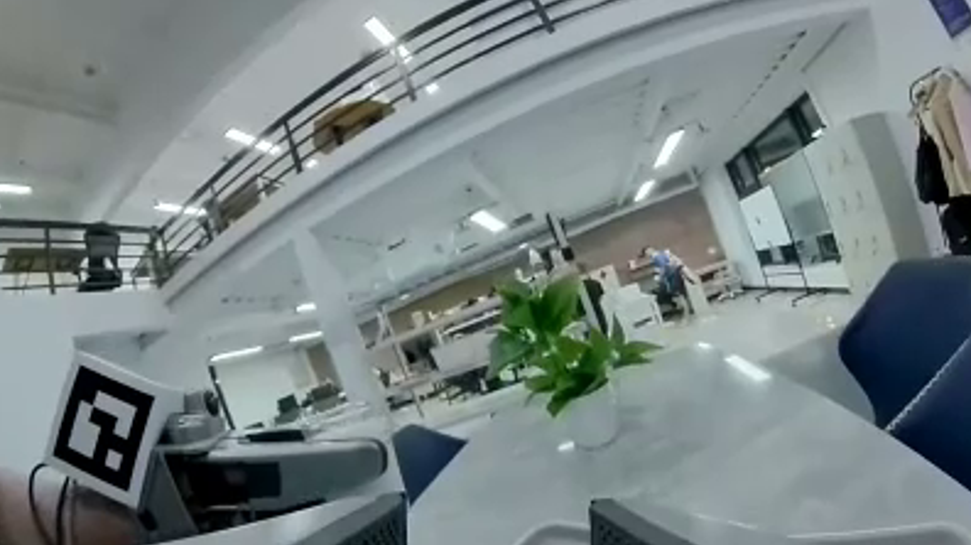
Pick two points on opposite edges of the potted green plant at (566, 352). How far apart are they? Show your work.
Physical size ≈ 24.6 cm
Endpoints: (500, 296), (614, 393)
Size in pixels = √((614 - 500)² + (393 - 296)²) = 150 px
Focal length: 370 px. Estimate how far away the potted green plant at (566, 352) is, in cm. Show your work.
Depth = focal length · physical size / size in pixels = 370 · 24.6 / 150 = 60.7 cm
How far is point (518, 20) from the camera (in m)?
2.57
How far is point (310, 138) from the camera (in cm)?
316.0
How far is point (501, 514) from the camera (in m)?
0.50
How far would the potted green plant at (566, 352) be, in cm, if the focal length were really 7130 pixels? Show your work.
Depth = focal length · physical size / size in pixels = 7130 · 24.6 / 150 = 1169.3 cm
